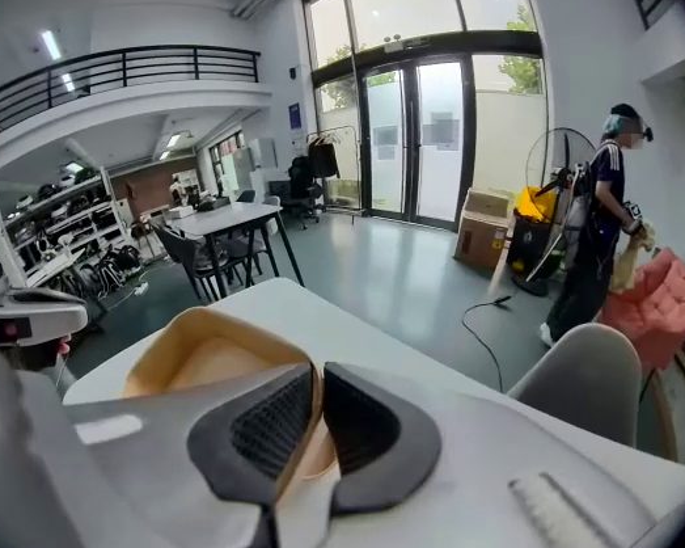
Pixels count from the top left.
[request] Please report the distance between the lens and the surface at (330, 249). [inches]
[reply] Approximately 96.2 in.
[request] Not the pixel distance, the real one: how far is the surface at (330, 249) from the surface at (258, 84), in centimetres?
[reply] Approximately 367.3 cm.
